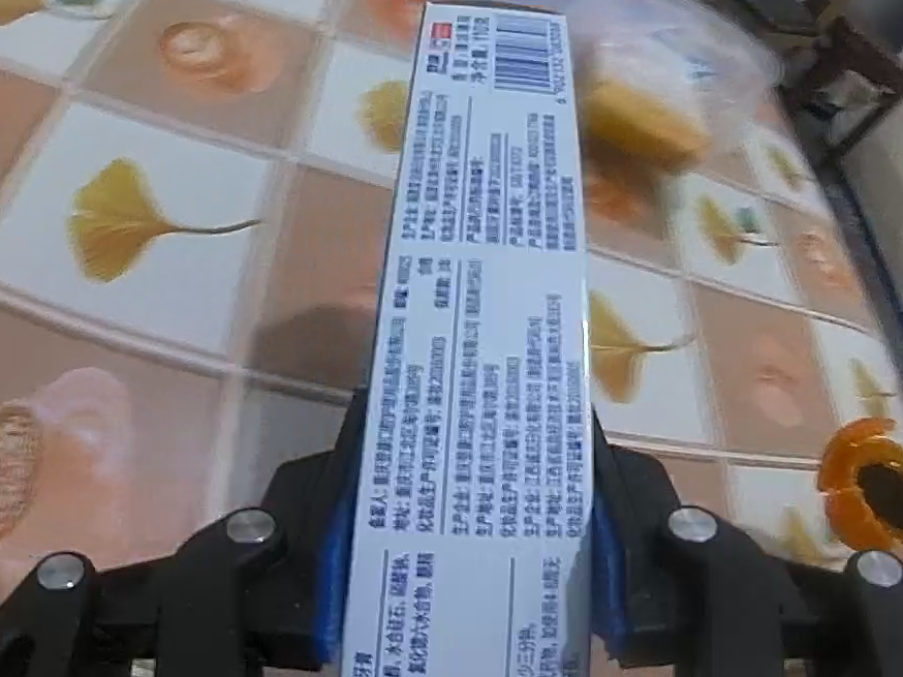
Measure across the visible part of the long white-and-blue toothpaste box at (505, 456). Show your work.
Real size ≈ 3.4 cm
Endpoints: (358, 451), (592, 460)
Size in pixels = √((592 − 358)² + (460 − 451)²) = 234 px
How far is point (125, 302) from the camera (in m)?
0.186
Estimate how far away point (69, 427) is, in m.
0.155
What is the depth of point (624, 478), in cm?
8.8
